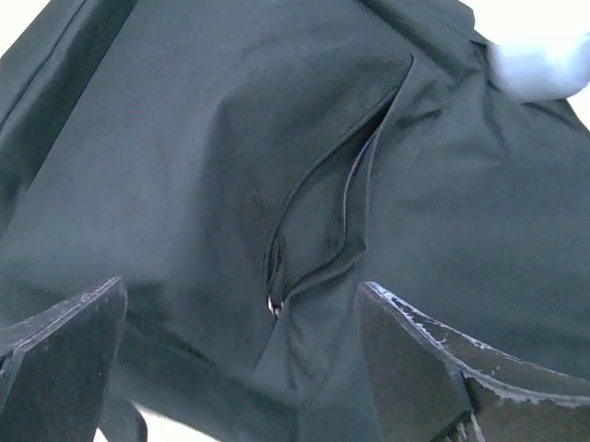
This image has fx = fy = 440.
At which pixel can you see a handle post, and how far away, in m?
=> This image doesn't seem to have a handle post in it.
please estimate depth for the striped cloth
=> I can't find the striped cloth in this picture.
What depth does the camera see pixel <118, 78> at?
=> Approximately 0.210 m.
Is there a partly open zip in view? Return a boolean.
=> True
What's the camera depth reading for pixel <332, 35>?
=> Approximately 0.253 m.
